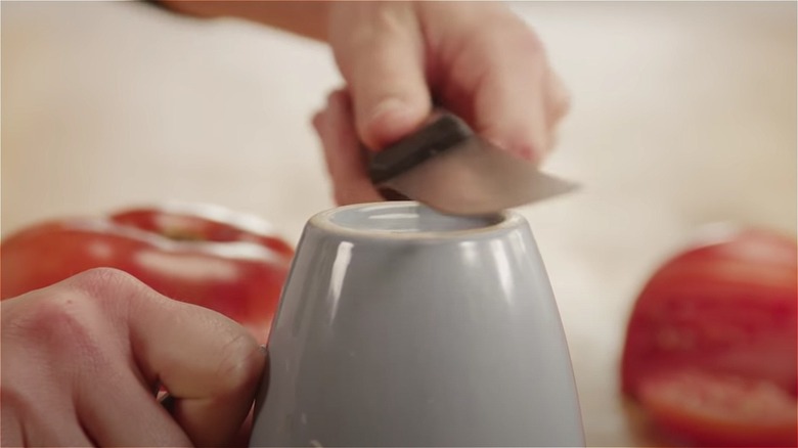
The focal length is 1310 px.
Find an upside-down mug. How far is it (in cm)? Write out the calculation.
Pixel: (415, 337)
Endpoints: (271, 330), (563, 340)
Size in the image = sqrt((563 - 271)^2 + (340 - 330)^2) = 292 px
True size: about 7.1 cm
Distance = focal length * true size / size in the image = 1310 * 7.1 / 292 = 31.9 cm
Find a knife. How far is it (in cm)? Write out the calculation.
Pixel: (458, 170)
Endpoints: (368, 155), (571, 190)
Size in the image = sqrt((571 - 368)^2 + (190 - 155)^2) = 206 px
True size: about 5.6 cm
Distance = focal length * true size / size in the image = 1310 * 5.6 / 206 = 35.6 cm
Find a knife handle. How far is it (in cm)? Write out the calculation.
Pixel: (417, 146)
Endpoints: (368, 174), (463, 121)
Size in the image = sqrt((463 - 368)^2 + (174 - 121)^2) = 109 px
True size: about 3.1 cm
Distance = focal length * true size / size in the image = 1310 * 3.1 / 109 = 37.3 cm
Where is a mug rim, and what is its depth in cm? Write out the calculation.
Pixel: (412, 233)
Endpoints: (308, 221), (521, 223)
Size in the image = sqrt((521 - 308)^2 + (223 - 221)^2) = 213 px
True size: about 5.5 cm
Distance = focal length * true size / size in the image = 1310 * 5.5 / 213 = 33.8 cm
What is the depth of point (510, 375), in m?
0.320
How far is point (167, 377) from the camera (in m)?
0.346
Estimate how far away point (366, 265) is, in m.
0.319
